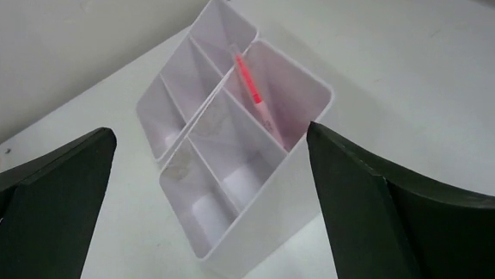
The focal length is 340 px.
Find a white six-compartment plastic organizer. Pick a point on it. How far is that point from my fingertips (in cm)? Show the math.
Where the fingertips would meet: pixel (210, 133), depth: about 14.9 cm
White six-compartment plastic organizer: pixel (239, 189), depth: about 34.6 cm
Forward = object depth - fingertip depth = 34.6 - 14.9 = 19.7 cm
Right of the fingertips: about 2.2 cm
Down from the fingertips: about 8.3 cm
Total distance = sqrt(forward^2 + right^2 + down^2) = sqrt(19.7^2 + 2.2^2 + 8.3^2) = 21.5 cm
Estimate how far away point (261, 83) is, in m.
0.302
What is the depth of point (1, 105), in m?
0.558
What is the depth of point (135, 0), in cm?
55.5
